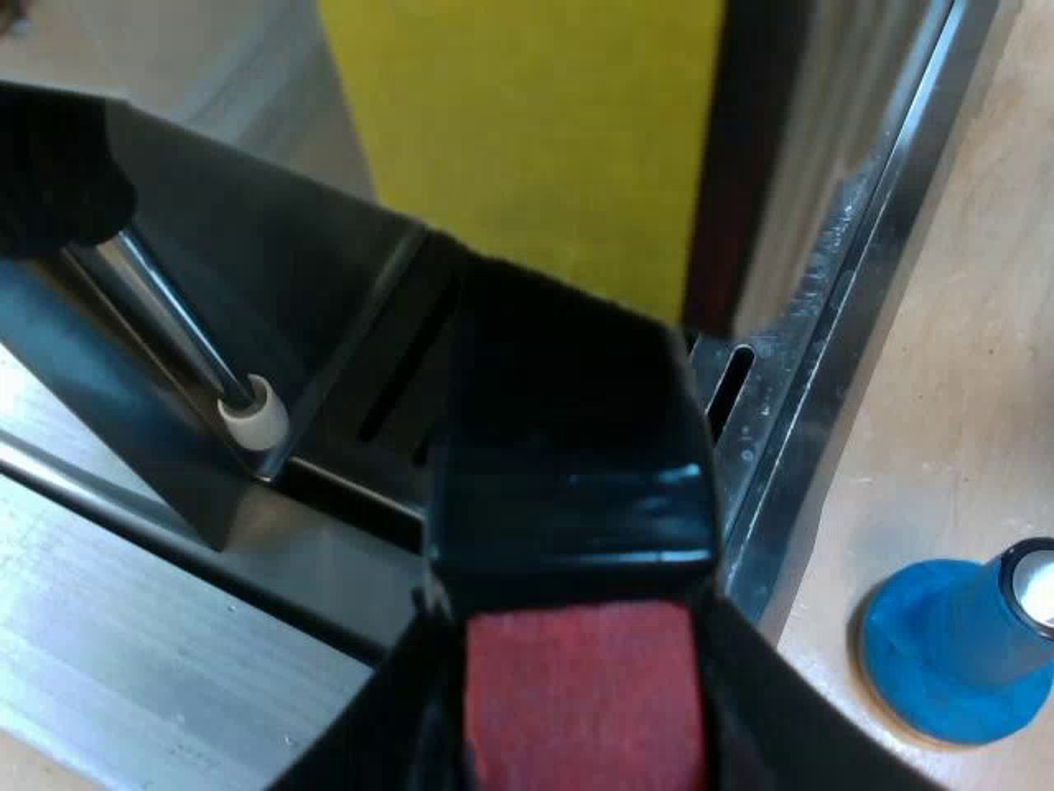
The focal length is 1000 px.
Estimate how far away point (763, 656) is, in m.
0.091
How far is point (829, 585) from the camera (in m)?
0.297
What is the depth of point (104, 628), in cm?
24.6
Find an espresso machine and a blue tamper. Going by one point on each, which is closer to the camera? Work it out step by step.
Espresso machine: pixel (228, 313), depth ≈ 21.6 cm
Blue tamper: pixel (957, 633), depth ≈ 25.1 cm
Comparison: 21.6 < 25.1
Closer to the camera: espresso machine
